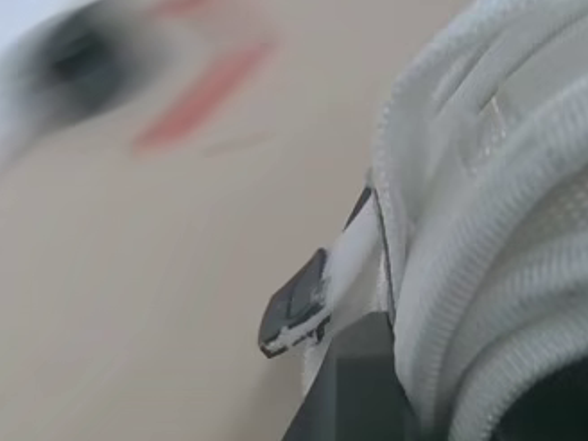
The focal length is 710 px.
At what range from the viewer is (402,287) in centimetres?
7.2

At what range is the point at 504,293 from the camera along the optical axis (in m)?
0.06

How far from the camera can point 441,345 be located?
0.06 meters

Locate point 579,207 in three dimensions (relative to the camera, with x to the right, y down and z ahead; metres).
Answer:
(0.025, -0.001, 0.059)

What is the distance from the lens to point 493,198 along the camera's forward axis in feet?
0.20

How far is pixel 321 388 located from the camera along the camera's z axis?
0.07 metres

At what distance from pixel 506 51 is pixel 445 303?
2.6 centimetres

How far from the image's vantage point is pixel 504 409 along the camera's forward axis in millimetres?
61

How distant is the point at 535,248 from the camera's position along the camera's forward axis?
0.198 ft

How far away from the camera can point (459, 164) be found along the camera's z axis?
6.9 cm

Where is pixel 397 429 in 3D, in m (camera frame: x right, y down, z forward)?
(0.009, 0.018, 0.060)

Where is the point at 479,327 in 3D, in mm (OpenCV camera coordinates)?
(17, 10, 62)

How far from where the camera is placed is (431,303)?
0.211ft
